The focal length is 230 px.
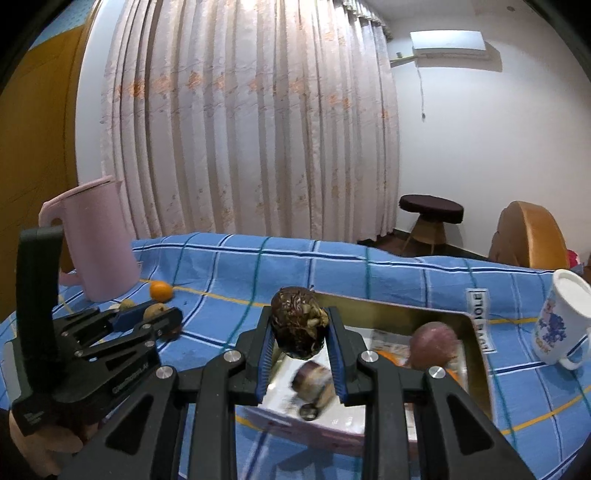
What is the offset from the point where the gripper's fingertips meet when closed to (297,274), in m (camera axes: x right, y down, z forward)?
(-0.002, -0.010, 0.175)

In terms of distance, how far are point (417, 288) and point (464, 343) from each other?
3.69 inches

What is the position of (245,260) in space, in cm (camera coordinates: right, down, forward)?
(-7.9, 0.8, 33.3)

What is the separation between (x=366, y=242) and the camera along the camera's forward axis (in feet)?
6.891

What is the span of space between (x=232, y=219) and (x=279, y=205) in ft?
1.021

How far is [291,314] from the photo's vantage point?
10.1cm

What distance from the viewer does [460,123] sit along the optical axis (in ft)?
4.921

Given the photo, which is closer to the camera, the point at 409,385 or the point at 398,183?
the point at 409,385

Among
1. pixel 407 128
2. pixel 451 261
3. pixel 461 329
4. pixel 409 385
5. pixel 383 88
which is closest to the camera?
pixel 409 385

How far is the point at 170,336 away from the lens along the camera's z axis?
0.244m

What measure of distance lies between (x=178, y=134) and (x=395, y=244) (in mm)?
2060

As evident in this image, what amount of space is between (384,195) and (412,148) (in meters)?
0.635

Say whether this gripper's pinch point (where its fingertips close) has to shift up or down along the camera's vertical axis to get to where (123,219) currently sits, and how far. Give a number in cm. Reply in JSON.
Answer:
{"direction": "up", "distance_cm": 10.4}

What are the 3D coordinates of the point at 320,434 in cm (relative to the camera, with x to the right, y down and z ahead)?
(1.5, 11.8, 11.4)

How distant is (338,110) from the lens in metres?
1.391

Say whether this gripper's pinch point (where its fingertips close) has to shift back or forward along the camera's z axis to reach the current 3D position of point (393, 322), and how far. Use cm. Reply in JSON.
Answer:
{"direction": "forward", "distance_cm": 10.1}

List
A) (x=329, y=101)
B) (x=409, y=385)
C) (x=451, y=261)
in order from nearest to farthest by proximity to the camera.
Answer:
(x=409, y=385) → (x=451, y=261) → (x=329, y=101)

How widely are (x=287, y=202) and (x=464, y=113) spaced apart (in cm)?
197.9

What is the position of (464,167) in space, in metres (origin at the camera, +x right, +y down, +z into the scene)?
(1.632, -0.851, 1.663)

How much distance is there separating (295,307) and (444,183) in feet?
7.983

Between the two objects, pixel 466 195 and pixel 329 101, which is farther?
pixel 466 195

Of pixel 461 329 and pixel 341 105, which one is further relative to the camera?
pixel 341 105

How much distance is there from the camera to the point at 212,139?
94.8 centimetres

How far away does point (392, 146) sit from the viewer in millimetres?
1950

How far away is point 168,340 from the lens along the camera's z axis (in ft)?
0.778

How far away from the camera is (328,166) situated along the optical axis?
1.478 m

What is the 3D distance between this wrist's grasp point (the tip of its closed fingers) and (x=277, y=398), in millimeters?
107
